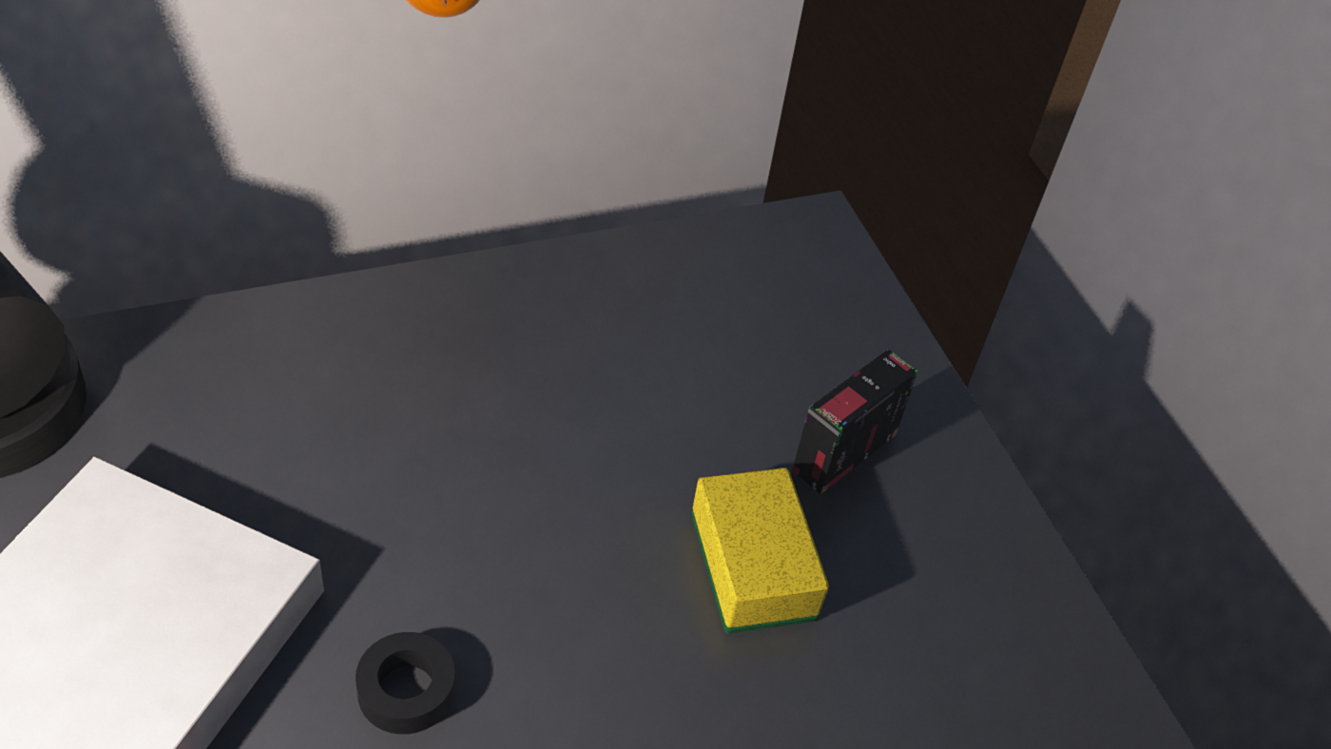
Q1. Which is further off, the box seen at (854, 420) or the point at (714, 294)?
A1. the point at (714, 294)

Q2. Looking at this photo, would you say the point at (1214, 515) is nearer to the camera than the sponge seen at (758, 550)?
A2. no

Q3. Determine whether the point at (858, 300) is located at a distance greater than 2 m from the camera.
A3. no

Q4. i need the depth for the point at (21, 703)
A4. approximately 0.765 m

